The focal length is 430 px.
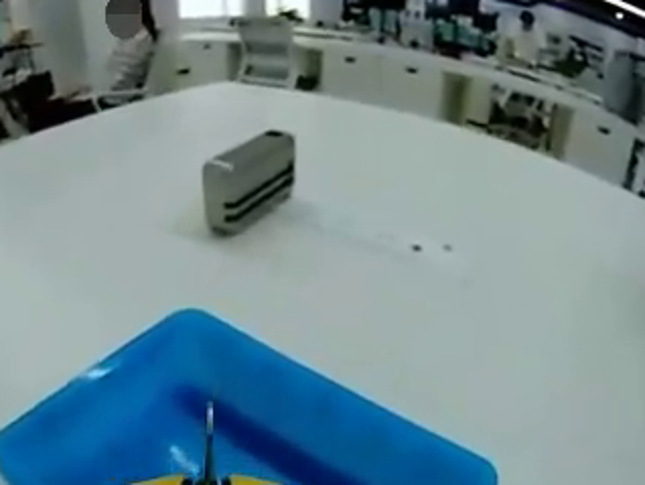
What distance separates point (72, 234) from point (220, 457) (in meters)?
0.270

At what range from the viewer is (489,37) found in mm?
4505

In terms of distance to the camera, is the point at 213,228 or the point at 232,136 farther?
the point at 232,136

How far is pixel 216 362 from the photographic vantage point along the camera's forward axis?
20.0cm

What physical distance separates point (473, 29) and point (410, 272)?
526.5 centimetres

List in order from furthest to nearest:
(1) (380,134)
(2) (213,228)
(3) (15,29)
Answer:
(3) (15,29) → (1) (380,134) → (2) (213,228)

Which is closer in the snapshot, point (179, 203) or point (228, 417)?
point (228, 417)

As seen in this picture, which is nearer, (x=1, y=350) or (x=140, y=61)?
(x=1, y=350)

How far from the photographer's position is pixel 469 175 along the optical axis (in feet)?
1.944

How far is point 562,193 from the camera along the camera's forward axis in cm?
60.6

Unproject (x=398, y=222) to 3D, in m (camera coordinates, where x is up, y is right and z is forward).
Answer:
(0.021, 0.078, 0.433)

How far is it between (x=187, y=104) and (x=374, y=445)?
0.801 metres

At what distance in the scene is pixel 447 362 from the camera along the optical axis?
26.9cm

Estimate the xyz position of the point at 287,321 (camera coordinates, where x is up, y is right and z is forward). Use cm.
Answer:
(-5.3, -2.3, 28.4)

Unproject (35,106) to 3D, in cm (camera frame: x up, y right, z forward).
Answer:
(81.5, -155.0, 193.3)

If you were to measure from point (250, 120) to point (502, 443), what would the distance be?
639mm

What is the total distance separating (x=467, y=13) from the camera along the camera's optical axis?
4.699m

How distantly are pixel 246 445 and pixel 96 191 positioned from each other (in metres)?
0.359

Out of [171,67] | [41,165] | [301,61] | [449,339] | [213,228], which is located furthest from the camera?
[171,67]

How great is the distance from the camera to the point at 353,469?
177 millimetres

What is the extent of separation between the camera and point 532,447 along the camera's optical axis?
21.4 centimetres

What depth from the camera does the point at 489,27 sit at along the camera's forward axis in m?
4.677

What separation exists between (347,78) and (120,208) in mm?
2399
